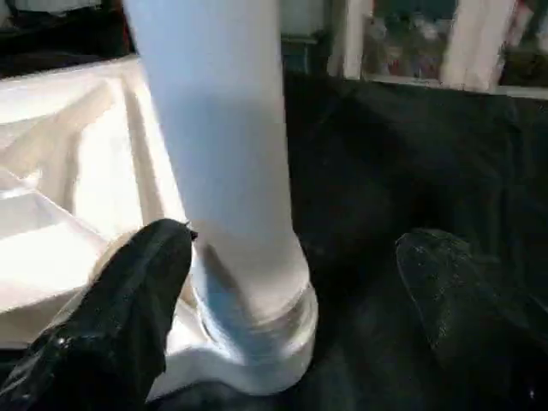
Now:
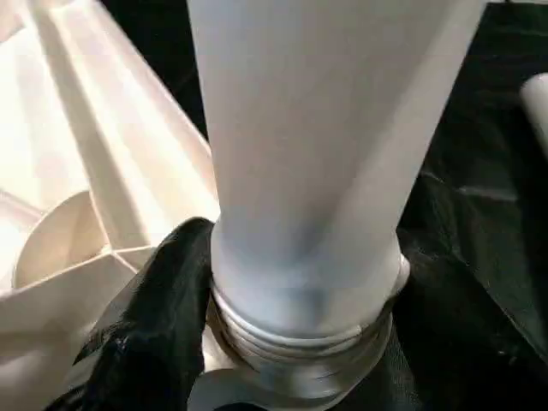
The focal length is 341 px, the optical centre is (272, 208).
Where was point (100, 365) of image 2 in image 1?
on the gripper
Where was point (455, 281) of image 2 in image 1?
on the gripper
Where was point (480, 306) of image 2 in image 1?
on the gripper
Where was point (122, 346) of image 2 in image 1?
on the gripper
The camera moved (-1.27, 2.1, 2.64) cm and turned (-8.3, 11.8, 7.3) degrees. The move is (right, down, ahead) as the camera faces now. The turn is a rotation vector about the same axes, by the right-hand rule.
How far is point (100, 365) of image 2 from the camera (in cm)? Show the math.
In image 1: it moves with the camera, so can't triangulate
Estimated depth ≈ 5.7 cm
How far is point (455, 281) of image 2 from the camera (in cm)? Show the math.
In image 1: it moves with the camera, so can't triangulate
Estimated depth ≈ 7.3 cm
